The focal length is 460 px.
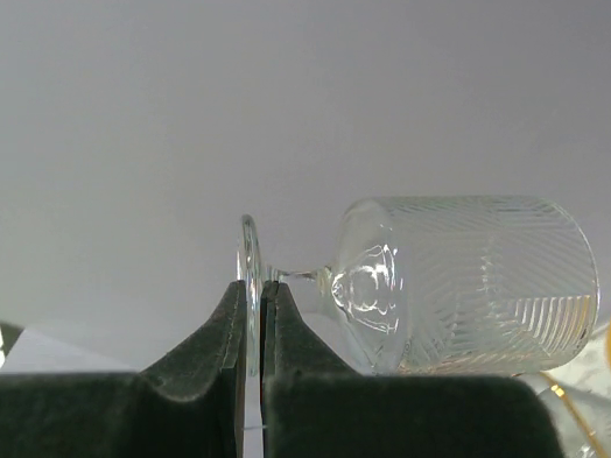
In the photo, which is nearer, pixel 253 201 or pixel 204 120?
pixel 204 120

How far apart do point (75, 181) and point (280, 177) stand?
1.026ft

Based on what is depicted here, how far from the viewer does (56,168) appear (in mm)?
649

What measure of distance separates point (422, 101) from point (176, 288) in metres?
0.540

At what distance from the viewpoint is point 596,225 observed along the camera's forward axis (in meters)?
0.592

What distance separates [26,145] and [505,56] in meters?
0.617

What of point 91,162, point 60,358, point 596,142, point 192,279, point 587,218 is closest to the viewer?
point 596,142

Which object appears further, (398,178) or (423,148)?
(398,178)

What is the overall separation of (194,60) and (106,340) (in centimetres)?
73.0

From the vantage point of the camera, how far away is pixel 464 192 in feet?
1.943

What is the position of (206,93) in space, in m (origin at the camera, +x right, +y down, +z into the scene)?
(-0.118, -0.161, 0.539)

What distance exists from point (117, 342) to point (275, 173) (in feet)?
2.065

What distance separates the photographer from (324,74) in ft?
1.658

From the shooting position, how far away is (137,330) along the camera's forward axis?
947 mm

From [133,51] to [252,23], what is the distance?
0.142m

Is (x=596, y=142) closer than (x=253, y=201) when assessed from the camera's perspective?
Yes

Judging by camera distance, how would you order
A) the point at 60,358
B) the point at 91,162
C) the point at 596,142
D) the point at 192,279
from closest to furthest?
the point at 596,142 < the point at 91,162 < the point at 192,279 < the point at 60,358

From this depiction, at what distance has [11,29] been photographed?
0.494 metres

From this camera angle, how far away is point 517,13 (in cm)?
43.6

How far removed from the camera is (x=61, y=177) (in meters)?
0.661

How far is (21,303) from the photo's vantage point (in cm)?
93.5

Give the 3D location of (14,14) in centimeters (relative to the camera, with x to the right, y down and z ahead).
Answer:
(-32.0, -23.6, 48.2)

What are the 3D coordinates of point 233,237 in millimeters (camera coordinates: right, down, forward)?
(-112, 13, 708)
